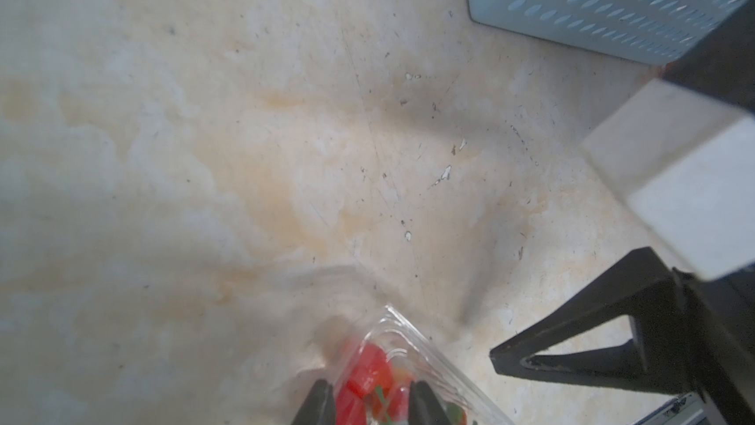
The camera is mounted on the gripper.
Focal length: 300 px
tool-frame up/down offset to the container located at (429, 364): down: 4.0 cm
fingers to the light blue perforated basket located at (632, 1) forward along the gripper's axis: 14.3 cm
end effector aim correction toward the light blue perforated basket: right: 15.8 cm; up: 11.5 cm
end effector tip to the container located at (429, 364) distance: 6.6 cm
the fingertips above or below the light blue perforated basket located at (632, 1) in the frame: below
